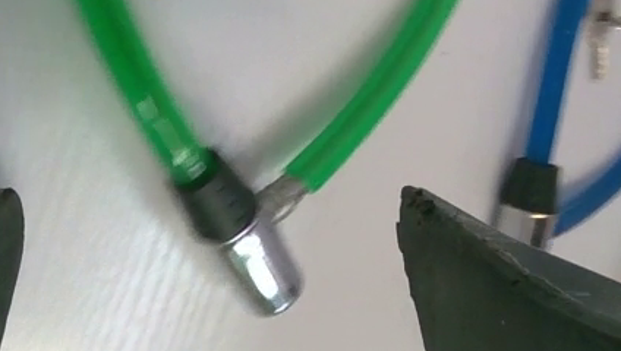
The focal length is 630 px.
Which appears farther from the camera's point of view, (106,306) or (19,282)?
(106,306)

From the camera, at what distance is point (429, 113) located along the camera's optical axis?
256 millimetres

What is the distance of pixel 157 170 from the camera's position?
0.172m

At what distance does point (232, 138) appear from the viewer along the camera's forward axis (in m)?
0.188

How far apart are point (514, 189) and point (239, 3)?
0.586ft

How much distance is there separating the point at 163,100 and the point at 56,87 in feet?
0.085

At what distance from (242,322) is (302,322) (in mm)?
31

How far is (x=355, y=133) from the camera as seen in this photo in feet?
0.692

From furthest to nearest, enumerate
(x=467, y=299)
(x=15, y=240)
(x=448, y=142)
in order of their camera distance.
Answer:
(x=448, y=142), (x=15, y=240), (x=467, y=299)

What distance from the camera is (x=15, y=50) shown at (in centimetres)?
13.4

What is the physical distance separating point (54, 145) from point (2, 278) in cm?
3.6

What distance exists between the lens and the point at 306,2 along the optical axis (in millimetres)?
193

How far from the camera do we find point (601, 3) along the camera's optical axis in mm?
330

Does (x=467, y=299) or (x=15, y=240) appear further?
(x=15, y=240)

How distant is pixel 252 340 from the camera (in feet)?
0.724

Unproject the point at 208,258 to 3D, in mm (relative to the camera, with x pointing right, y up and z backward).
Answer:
(-32, -26, -195)

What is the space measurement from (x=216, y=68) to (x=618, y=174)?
305 mm

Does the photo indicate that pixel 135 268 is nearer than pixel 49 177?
No

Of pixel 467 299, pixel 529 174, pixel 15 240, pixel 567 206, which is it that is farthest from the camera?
pixel 567 206

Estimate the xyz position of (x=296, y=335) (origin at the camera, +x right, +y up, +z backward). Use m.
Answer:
(-0.006, -0.058, -0.237)

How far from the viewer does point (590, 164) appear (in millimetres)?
382

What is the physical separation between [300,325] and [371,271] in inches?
1.52

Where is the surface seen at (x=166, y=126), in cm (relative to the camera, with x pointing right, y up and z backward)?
(-3.6, 1.2, -15.2)
